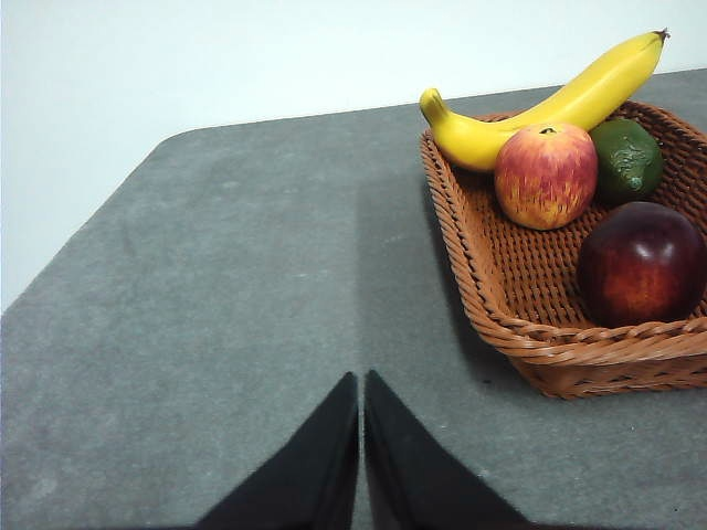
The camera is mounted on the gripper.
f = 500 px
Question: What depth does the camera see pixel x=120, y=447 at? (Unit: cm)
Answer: 26.1 cm

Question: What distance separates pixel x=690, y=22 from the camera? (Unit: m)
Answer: 0.657 m

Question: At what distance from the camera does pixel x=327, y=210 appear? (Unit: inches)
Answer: 18.0 in

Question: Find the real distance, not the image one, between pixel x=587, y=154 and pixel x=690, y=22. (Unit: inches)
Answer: 19.5 in

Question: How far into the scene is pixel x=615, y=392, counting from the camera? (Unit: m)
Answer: 0.249 m

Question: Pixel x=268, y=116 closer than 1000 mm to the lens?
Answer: yes

